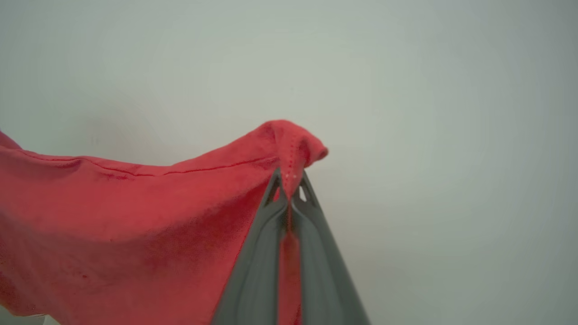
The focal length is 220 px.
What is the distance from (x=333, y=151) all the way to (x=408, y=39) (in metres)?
0.13

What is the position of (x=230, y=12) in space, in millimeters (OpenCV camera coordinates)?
(-64, -166, 244)

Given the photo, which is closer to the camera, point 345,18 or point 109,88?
point 345,18

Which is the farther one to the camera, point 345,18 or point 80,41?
point 80,41

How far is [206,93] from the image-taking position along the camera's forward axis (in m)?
0.27

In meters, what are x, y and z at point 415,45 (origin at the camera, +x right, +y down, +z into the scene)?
(0.121, -0.108, 0.205)

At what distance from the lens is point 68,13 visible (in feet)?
1.01

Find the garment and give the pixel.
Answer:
(112,216)

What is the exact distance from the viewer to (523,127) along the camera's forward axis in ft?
0.63

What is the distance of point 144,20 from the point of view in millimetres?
275

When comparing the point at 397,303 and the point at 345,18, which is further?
the point at 397,303

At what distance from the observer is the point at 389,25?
0.682ft

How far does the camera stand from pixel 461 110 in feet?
0.67

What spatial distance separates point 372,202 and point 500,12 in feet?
0.69

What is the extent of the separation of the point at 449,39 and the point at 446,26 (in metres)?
0.01

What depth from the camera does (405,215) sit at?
24.0 centimetres

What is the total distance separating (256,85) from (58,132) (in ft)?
1.25

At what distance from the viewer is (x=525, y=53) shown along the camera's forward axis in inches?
7.16
